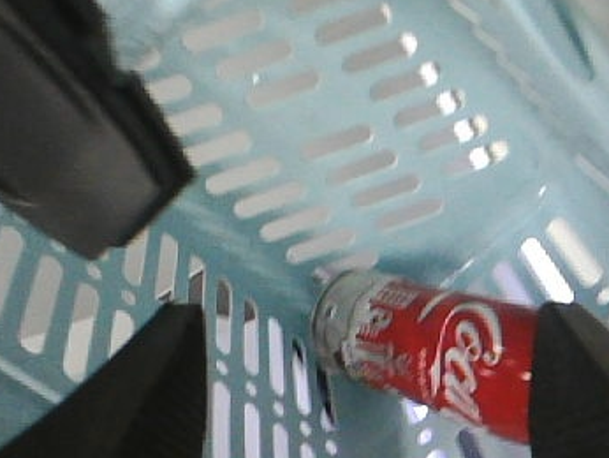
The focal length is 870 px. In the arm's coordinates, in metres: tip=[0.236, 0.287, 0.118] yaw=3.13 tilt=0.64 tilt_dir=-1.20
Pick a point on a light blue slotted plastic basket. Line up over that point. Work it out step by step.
Light blue slotted plastic basket: pixel (388, 94)
Going straight down, the gripper lands at: (510, 360)
Gap right in the picture ≈ -0.062 m
Gap up in the picture ≈ 0.122 m
Picture right, in the arm's axes = (cos(yaw), sin(yaw)) = (cos(3.13), sin(3.13)) = (-1.000, 0.012)
Picture up, in the arm's axes = (-sin(yaw), cos(yaw)) = (-0.012, -1.000)
Move = gap right * picture right + gap up * picture up = -0.062 * (-1.000, 0.012) + 0.122 * (-0.012, -1.000) = (0.061, -0.123) m
Target = tip + move = (0.236, 0.287) + (0.061, -0.123) = (0.297, 0.164) m
Length of the move = sqrt(0.061^2 + (-0.123)^2) = 0.137 m
Lined up to begin with (within 0.02 m)? 0.137 >= 0.02, so no
